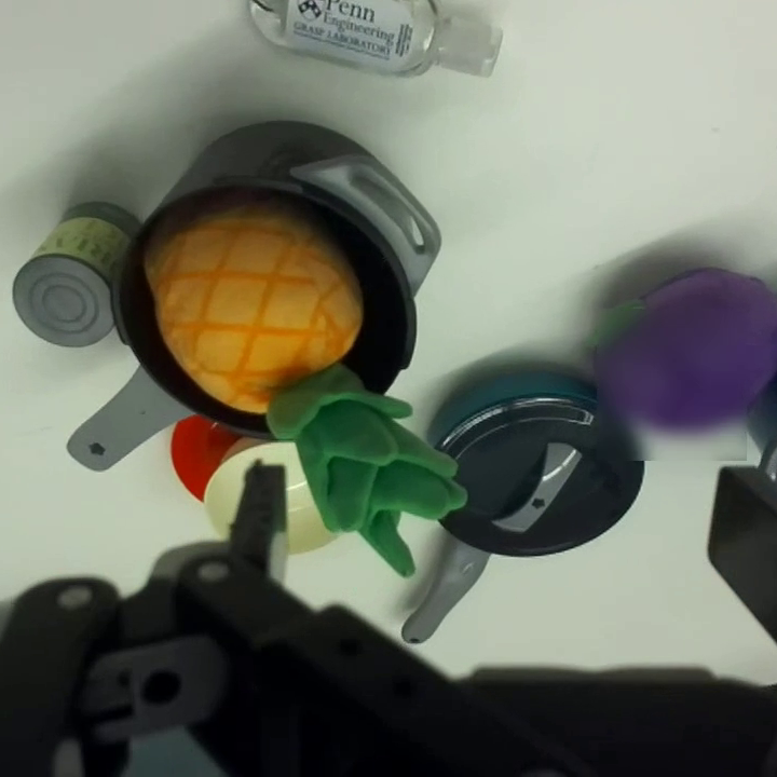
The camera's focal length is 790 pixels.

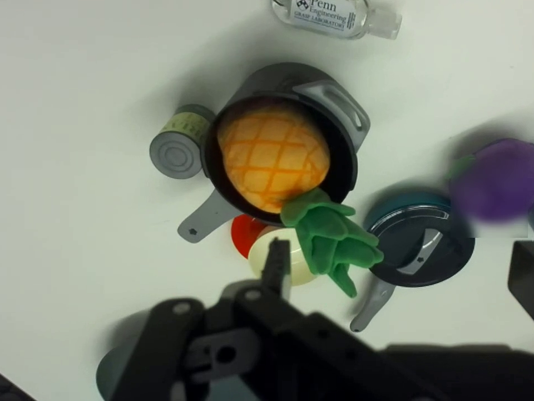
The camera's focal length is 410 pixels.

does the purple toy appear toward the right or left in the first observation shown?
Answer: right
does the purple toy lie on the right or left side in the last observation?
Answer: right
